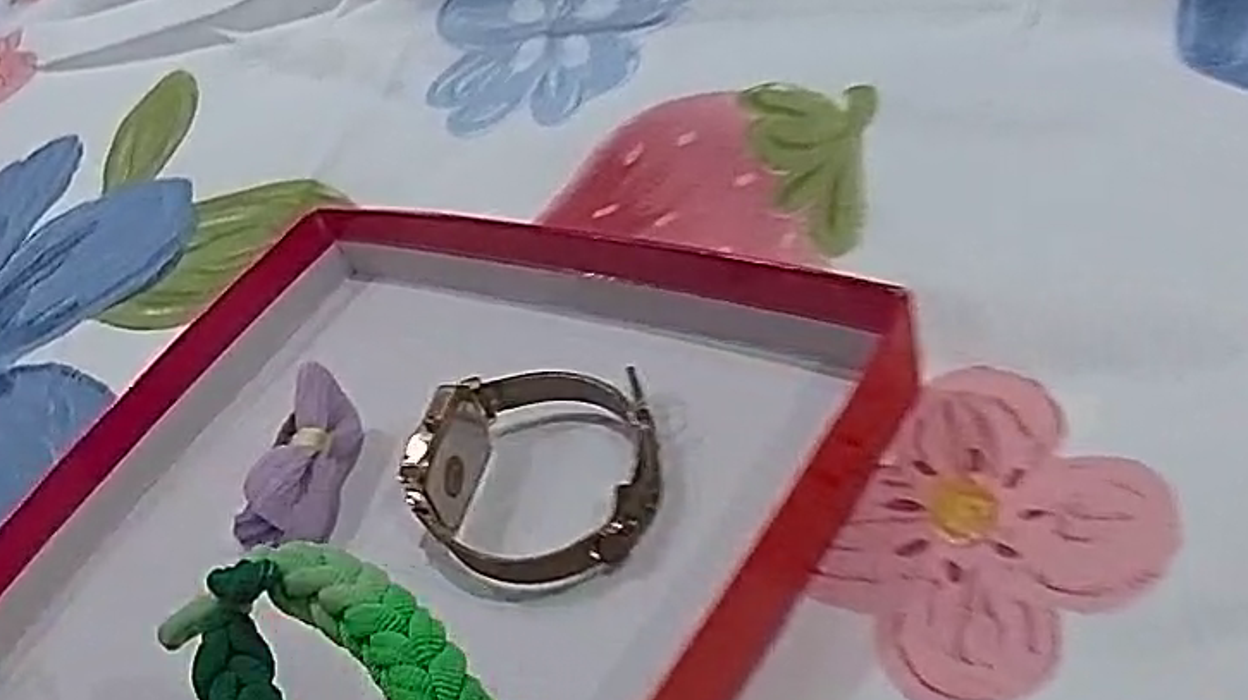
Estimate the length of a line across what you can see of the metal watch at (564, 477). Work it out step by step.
True span ~ 6.1 cm
Edges: (400, 483), (661, 474)
Span in the image = sqrt((661 - 400)**2 + (483 - 474)**2) = 261 px
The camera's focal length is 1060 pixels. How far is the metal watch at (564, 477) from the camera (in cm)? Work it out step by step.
Depth = focal length * true span / span in the image = 1060 * 6.1 / 261 = 24.8 cm
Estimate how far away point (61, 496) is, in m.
0.310
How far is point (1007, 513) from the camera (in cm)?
20.1
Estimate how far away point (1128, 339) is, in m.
0.209
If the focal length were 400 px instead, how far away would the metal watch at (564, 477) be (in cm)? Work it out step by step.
Depth = focal length * true span / span in the image = 400 * 6.1 / 261 = 9.3 cm
